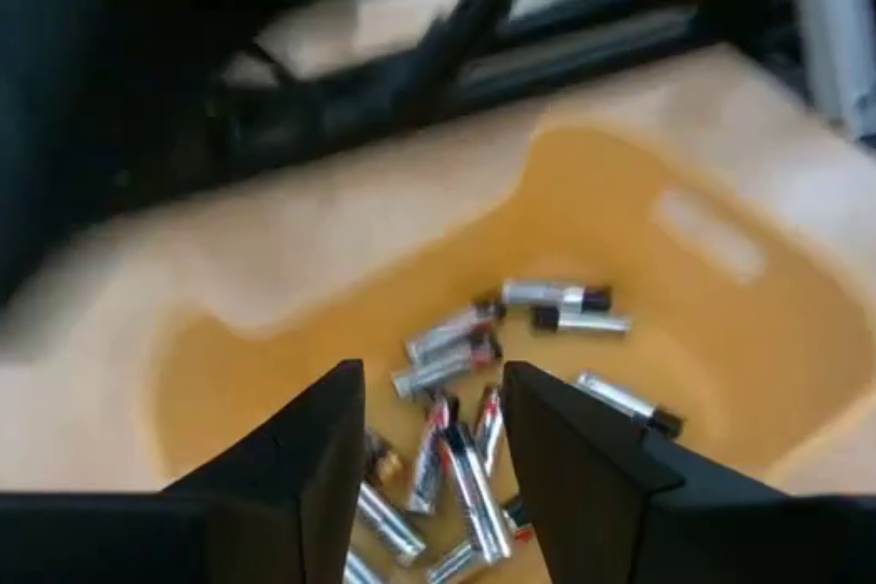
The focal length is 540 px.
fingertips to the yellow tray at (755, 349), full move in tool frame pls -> In the end effector's own frame, reaching the yellow tray at (755, 349) takes a move of 13.9 centimetres right, 4.4 centimetres down and 10.5 centimetres forward.
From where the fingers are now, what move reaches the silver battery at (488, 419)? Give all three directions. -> Reaching the silver battery at (488, 419) means the fingers travel 2.7 centimetres right, 7.0 centimetres down and 9.3 centimetres forward.
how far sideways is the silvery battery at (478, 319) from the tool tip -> The lateral move that lines the hand up with the silvery battery at (478, 319) is 2.8 centimetres right.
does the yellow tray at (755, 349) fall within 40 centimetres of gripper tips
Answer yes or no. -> Yes.
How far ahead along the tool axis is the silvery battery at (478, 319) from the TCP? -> In the pointing direction, the distance still to close between the jaws and the silvery battery at (478, 319) is 13.3 centimetres.
